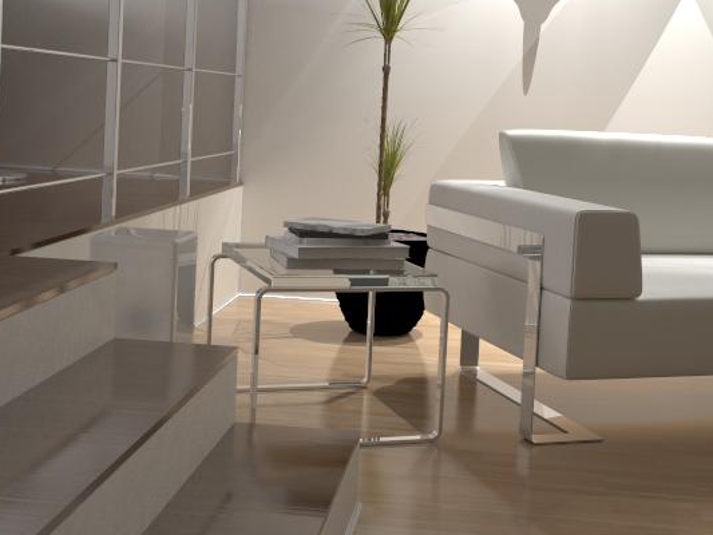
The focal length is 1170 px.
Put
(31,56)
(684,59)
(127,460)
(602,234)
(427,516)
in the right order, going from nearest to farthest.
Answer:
(127,460)
(427,516)
(602,234)
(684,59)
(31,56)

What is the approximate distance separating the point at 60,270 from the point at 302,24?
8.27ft

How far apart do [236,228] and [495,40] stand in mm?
1238

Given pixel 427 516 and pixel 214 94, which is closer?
pixel 427 516

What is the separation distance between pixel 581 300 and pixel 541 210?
0.81 ft

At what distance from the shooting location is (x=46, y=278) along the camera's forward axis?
6.91 feet

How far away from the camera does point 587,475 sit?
2613 mm

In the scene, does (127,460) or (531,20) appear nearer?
(127,460)

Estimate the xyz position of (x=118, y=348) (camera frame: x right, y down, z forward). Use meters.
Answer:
(-0.45, 0.15, 2.27)

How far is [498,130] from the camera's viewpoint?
448 cm

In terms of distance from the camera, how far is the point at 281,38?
178 inches

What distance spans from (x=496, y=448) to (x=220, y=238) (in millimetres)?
1818

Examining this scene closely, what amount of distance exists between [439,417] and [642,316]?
533mm

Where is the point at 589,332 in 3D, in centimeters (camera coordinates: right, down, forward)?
(53, 15, 267)

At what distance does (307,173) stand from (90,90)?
0.93 metres

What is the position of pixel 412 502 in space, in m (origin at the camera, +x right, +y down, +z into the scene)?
(0.11, 0.47, 2.39)

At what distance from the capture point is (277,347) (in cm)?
377

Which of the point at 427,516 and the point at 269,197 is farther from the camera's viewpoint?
the point at 269,197

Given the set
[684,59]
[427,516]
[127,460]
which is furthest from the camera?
[684,59]

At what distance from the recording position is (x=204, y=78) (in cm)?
459

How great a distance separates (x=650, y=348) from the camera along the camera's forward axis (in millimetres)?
2719

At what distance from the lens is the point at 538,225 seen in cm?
278

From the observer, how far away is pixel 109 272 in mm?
2295
